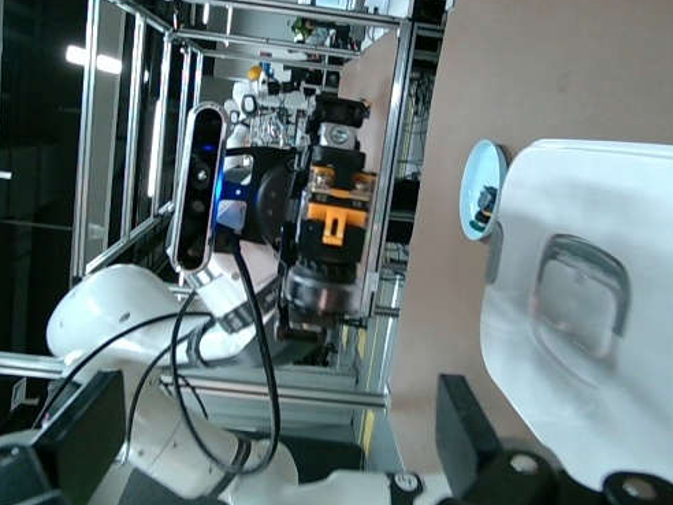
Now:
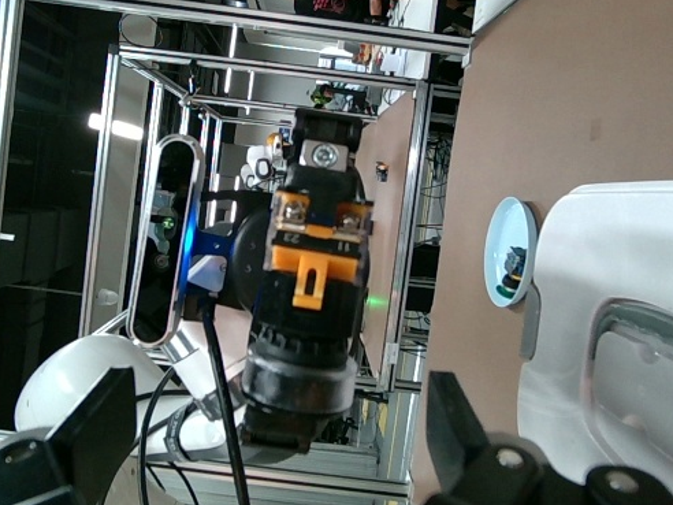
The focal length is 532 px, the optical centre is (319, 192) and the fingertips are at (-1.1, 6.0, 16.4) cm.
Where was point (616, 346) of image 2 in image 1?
[557, 271]
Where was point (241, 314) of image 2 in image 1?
[260, 247]
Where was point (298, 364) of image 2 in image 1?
[325, 281]
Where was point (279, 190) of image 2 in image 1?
[311, 163]
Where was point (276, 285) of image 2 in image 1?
[311, 229]
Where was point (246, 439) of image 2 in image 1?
[282, 334]
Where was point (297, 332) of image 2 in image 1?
[324, 260]
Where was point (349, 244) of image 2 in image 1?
[360, 202]
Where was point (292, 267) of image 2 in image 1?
[321, 217]
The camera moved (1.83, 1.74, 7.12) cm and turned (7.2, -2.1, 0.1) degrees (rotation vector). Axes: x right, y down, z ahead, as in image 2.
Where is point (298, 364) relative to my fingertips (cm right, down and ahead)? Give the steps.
Same point in image 1: (325, 281)
Lens distortion: small
Without the rotation = (325, 281) rotated by (-7.2, 2.1, -0.1) degrees = (345, 352)
Disparity in x = 345 - 298 = 47 px
Pixels from centre = 345 - 319 = 26 px
Depth = (focal length * move right - pixels from centre * move ahead) / disparity = (532 * 1.83 - 26 * 7.12) / 47 = (973.56 - 185.12) / 47 = 788.44 / 47 = 16.8 cm
Right of the camera = (x - centre x) * depth / focal length = (298 - 319) * 16.8 / 532 = -0.7 cm
Down from the camera = (y - centre y) * depth / focal length = (364 - 192) * 16.8 / 532 = 5.4 cm
From the fingertips = (right, down, depth) - fingertips = (-0.7, 5.4, 16.8) - (-1.1, 6.0, 16.4) = (0.4, -0.6, 0.4) cm
Would closing now pinch that exact spot? yes
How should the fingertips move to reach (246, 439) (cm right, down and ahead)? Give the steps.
Same point in image 1: (282, 334)
Lens distortion: small
Without the rotation = (282, 334) rotated by (-7.2, 2.1, -0.1) degrees = (301, 408)
Disparity in x = 301 - 246 = 55 px
Pixels from centre = 301 - 319 = -18 px
Depth = (focal length * move right - pixels from centre * move ahead) / disparity = (532 * 1.83 - (-18) * 7.12) / 55 = (973.56 - (-128.16)) / 55 = 1101.72 / 55 = 20.0 cm
Right of the camera = (x - centre x) * depth / focal length = (246 - 319) * 20.0 / 532 = -2.7 cm
Down from the camera = (y - centre y) * depth / focal length = (439 - 192) * 20.0 / 532 = 9.3 cm
From the fingertips = (right, down, depth) - fingertips = (-2.7, 9.3, 20.0) - (-1.1, 6.0, 16.4) = (-1.6, 3.3, 3.6) cm
Would closing now pinch that exact spot? no
